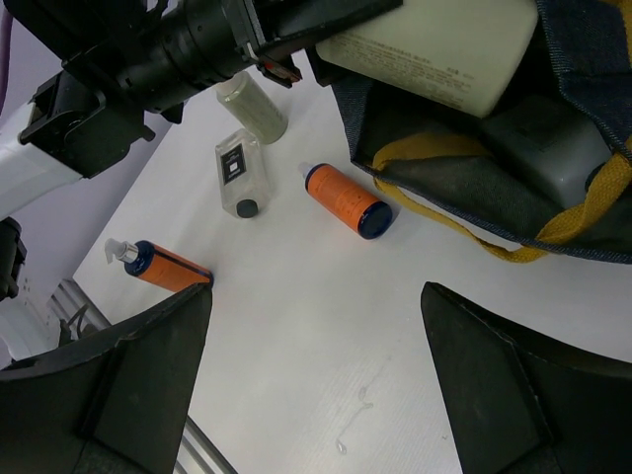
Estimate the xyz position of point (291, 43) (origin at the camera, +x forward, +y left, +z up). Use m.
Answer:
(0.224, 0.016, 0.115)

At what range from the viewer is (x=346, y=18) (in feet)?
0.713

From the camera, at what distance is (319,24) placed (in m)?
0.220

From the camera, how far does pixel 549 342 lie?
0.087 meters

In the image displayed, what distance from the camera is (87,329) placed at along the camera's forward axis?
2.551 ft

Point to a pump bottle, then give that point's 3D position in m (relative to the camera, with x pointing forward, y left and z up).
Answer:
(169, 270), at (0.580, 0.227, -0.043)

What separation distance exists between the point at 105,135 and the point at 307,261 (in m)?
0.333

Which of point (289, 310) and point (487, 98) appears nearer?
point (487, 98)

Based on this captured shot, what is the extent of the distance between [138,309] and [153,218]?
20.4cm

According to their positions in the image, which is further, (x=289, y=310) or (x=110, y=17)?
(x=289, y=310)

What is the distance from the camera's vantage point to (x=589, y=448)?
0.060 meters

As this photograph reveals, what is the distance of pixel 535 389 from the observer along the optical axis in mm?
71

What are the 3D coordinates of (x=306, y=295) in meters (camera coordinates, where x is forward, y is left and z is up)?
(0.551, 0.019, -0.078)

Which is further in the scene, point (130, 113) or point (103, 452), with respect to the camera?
point (130, 113)

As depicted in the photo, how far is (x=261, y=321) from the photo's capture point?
1.881 ft

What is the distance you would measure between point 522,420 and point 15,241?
0.542m

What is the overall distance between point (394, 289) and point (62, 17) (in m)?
0.410

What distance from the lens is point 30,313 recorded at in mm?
510
